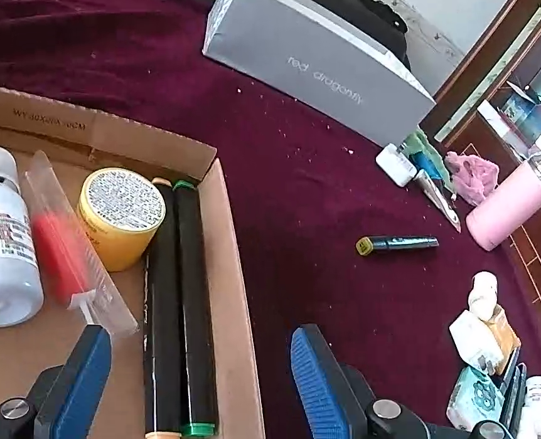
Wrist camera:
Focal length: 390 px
For this photo, is the spot at x=44, y=101 or the spot at x=9, y=379 closer to the camera? -> the spot at x=9, y=379
What's the extra depth of the spot at x=448, y=316 beyond the spot at x=231, y=363? -> 183 mm
Depth reading at the spot at x=438, y=59? -> 1653 mm
What's the distance to the spot at x=392, y=416 from the camera position? -> 74 mm
How far into the scene is the spot at x=377, y=36, counting from the camera? -> 1389 mm
